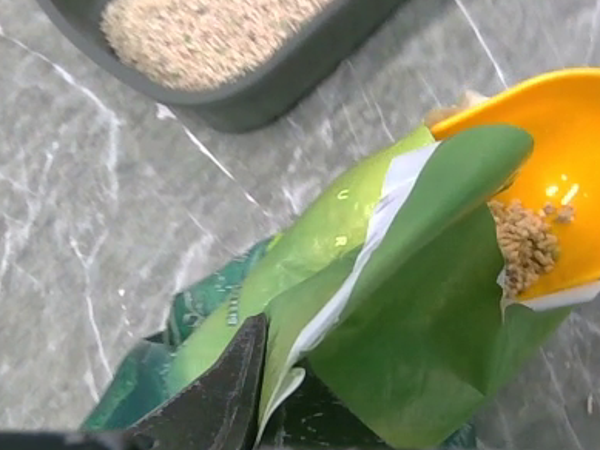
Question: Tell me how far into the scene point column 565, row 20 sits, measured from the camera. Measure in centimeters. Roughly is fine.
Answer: about 37 cm

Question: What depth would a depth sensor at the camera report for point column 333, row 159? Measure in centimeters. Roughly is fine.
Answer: about 38 cm

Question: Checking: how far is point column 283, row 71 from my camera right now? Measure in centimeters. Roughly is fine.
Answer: about 35 cm

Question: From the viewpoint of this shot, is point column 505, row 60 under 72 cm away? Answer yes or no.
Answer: yes

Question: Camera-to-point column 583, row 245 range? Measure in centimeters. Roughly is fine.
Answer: about 18 cm

